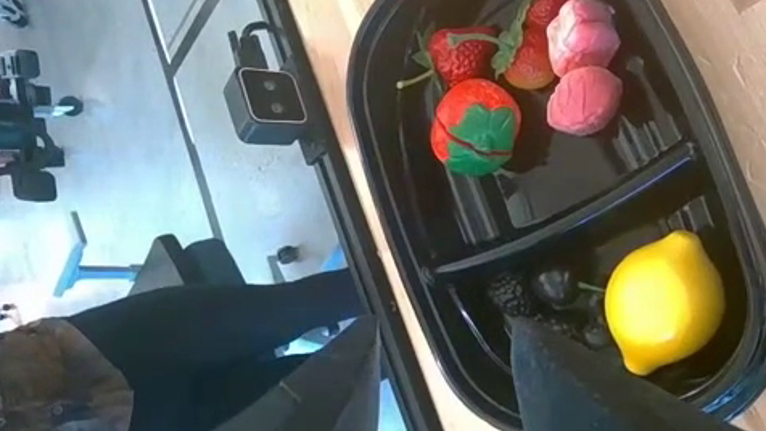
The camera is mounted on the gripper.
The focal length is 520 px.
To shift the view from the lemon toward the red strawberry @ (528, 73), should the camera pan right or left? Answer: left
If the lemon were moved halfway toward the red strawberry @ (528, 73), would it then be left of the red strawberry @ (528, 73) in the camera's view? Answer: no
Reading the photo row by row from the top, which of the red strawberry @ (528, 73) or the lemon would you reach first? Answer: the red strawberry
